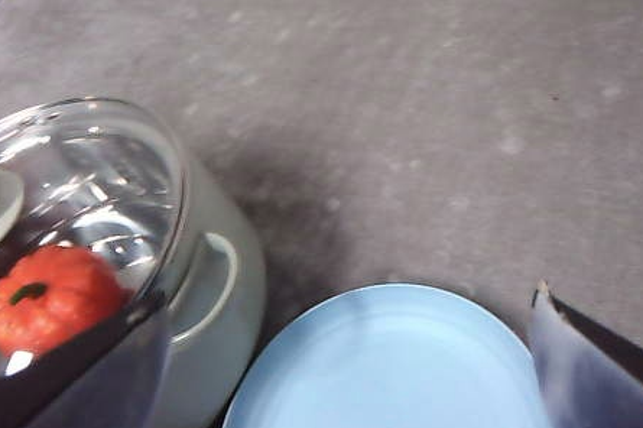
1. Which way is the plate at 412,402 from the fingertips, left or right, and how far (centimeters)?
That's 3.8 centimetres to the right.
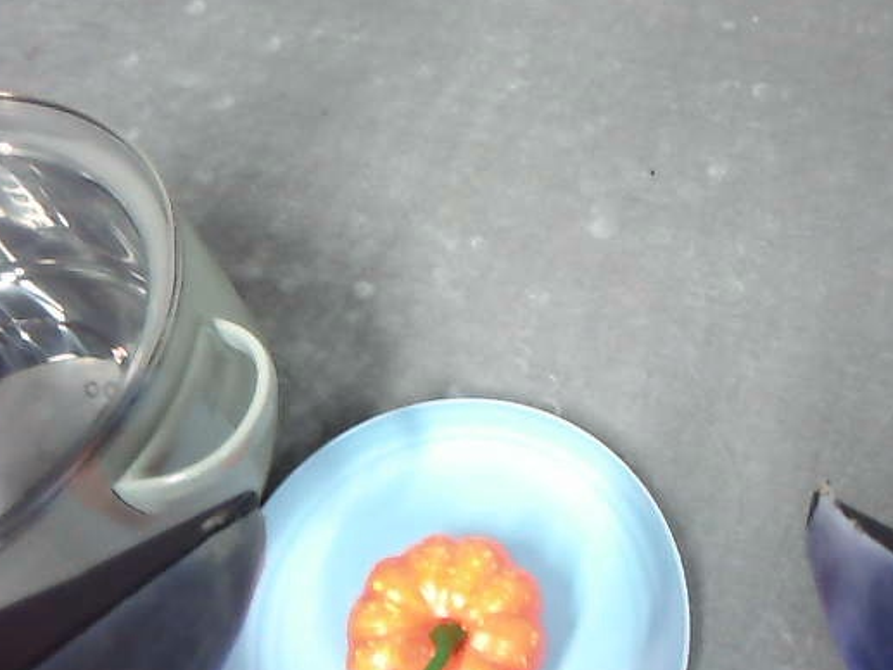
2. Which way is the plate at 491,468 from the fingertips, left or right, and how far (centimeters)?
That's 2.3 centimetres to the left.
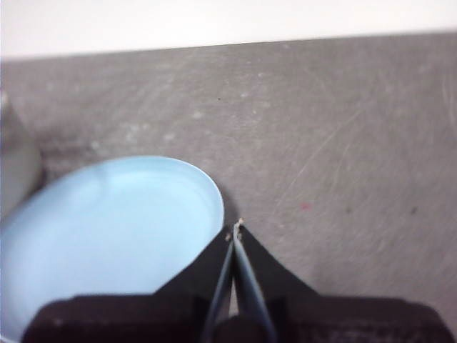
3. Which way is the blue plate at 107,236 from the fingertips, left or right, and how far (centimeters)?
That's 11.6 centimetres to the left.
